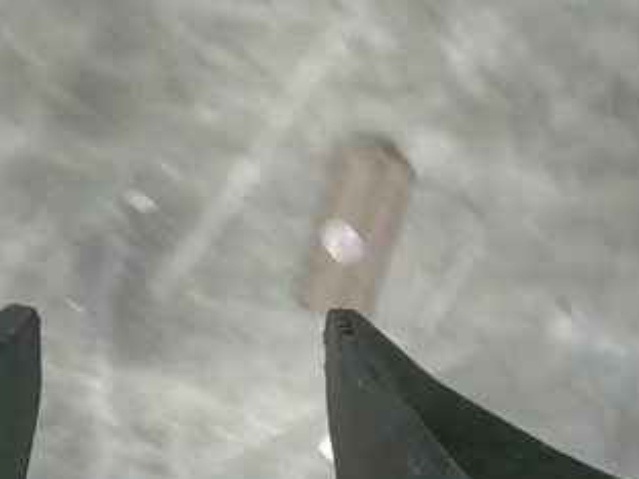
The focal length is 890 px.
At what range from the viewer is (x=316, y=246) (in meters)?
0.296

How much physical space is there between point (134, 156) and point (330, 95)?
2.86 inches

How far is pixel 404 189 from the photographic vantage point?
289 millimetres

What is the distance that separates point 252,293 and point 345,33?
0.300ft

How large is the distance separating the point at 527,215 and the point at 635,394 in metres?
0.061

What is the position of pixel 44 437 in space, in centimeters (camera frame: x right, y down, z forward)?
(-10.3, 7.3, 32.2)

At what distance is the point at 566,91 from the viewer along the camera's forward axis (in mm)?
278

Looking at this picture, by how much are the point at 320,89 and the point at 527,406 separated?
0.391 feet

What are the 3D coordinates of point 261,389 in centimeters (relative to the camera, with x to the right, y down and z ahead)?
(-2.1, 5.1, 30.4)

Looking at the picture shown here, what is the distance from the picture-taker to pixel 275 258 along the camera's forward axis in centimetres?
30.0

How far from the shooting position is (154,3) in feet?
0.995

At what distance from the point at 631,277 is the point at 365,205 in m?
0.082

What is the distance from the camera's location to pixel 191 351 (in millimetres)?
308

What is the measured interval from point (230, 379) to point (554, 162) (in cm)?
12.7

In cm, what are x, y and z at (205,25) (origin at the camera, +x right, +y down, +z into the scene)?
(-4.0, -7.3, 30.0)

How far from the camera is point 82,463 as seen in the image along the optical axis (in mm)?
320

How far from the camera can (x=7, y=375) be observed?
117 millimetres

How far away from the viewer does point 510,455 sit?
0.086 m
